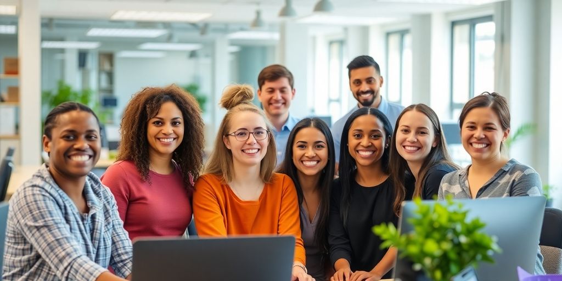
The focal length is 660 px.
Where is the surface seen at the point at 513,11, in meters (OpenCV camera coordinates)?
(2.47, -1.37, 7.03)

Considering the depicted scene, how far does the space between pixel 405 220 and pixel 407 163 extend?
4.14 ft

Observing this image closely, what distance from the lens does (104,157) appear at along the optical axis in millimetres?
7824

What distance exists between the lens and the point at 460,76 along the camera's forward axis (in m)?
9.16

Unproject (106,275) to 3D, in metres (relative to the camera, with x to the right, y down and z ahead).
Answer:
(-0.49, 0.38, 1.86)

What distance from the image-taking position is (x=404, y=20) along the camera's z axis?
10109 mm

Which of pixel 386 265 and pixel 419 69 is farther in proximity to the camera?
pixel 419 69

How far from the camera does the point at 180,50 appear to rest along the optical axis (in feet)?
62.0

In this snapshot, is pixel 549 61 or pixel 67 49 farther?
pixel 67 49

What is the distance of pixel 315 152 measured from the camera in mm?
2822

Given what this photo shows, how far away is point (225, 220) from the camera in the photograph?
102 inches

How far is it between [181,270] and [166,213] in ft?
2.74

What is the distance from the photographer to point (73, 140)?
74.4 inches

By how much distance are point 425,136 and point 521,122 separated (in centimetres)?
464

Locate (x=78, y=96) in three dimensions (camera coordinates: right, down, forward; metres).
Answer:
(-3.76, -0.82, 12.28)

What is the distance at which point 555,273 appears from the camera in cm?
254

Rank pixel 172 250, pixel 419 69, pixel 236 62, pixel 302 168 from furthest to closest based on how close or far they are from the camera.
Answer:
pixel 236 62 > pixel 419 69 > pixel 302 168 > pixel 172 250

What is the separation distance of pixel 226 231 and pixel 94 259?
69cm

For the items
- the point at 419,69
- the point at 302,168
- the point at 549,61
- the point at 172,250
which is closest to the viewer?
the point at 172,250

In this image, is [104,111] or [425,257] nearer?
[425,257]

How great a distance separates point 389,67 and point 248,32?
11.0ft

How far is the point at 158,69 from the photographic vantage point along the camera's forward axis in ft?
65.0

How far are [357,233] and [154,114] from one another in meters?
0.96
